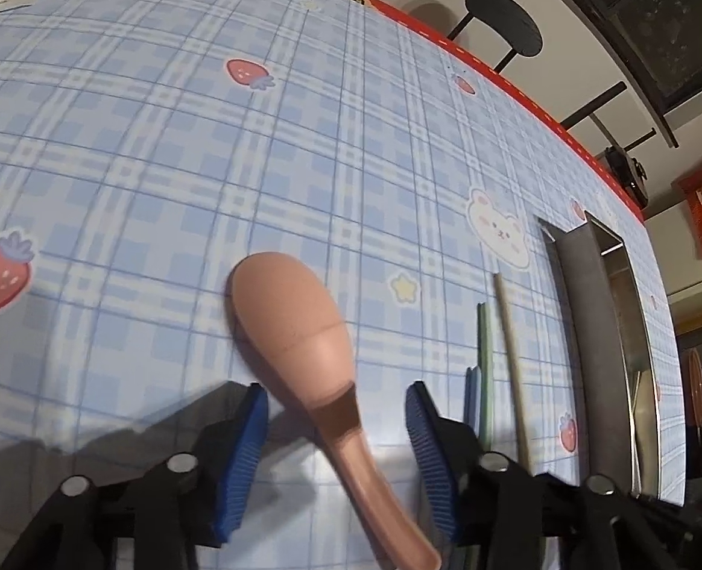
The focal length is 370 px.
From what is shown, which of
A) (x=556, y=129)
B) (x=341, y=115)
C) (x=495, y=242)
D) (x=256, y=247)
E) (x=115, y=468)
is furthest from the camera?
(x=556, y=129)

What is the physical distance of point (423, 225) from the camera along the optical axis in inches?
7.99

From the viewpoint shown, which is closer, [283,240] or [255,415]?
[255,415]

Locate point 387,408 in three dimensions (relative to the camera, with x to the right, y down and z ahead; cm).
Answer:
(1.6, 5.2, 15.2)

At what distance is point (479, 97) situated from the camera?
32.2 centimetres

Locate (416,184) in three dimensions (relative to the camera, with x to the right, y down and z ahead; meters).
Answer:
(0.039, -0.060, 0.214)

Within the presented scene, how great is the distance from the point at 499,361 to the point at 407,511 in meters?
0.101

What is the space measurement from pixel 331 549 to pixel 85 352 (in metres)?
0.116

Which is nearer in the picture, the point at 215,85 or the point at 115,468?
the point at 115,468

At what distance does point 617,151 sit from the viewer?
3.539 ft

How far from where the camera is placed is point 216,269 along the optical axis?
13.6 centimetres

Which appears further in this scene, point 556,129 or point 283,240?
point 556,129

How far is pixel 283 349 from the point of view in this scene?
0.402 ft

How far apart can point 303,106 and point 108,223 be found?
124mm

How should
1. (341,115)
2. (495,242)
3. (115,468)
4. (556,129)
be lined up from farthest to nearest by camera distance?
(556,129), (495,242), (341,115), (115,468)

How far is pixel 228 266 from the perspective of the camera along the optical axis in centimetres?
13.9

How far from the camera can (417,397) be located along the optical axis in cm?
10.9

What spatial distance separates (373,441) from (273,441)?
0.140 feet

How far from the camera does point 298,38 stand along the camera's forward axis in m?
0.217

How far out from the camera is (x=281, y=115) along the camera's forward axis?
18.1cm

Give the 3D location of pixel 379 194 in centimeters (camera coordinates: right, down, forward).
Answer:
(1.5, -4.8, 19.4)

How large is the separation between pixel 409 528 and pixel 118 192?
7.03 inches

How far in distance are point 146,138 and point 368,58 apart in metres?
0.185
